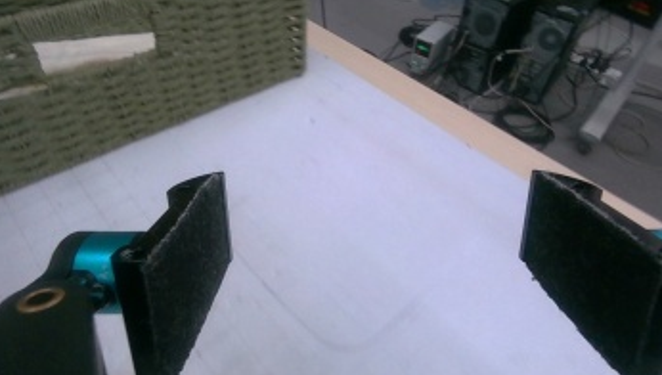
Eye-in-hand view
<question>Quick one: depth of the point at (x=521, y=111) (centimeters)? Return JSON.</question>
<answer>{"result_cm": 158.8}</answer>
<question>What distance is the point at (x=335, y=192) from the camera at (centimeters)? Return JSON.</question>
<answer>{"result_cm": 33.7}</answer>
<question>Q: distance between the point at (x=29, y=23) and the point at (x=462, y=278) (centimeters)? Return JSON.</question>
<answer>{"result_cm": 33.1}</answer>
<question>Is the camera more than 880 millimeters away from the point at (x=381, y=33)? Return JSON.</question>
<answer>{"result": true}</answer>
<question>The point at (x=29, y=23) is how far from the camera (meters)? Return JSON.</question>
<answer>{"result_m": 0.263}</answer>
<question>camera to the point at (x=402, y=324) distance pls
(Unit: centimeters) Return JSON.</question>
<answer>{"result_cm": 26.3}</answer>
